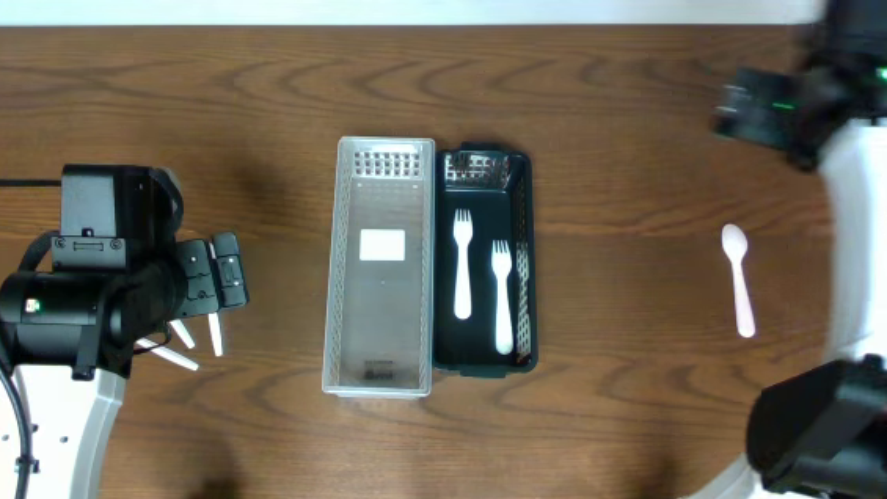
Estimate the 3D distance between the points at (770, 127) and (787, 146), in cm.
2.8
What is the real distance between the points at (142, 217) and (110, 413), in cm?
14.2
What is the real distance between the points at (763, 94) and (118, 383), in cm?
62.2
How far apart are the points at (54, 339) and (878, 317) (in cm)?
50.1
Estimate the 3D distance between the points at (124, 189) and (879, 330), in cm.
49.6
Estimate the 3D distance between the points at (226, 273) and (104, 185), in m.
0.168
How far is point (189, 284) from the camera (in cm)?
61.1
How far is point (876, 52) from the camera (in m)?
0.545
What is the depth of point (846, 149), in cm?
49.9
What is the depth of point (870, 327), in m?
0.440
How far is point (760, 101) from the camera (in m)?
0.679
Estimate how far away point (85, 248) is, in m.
0.484
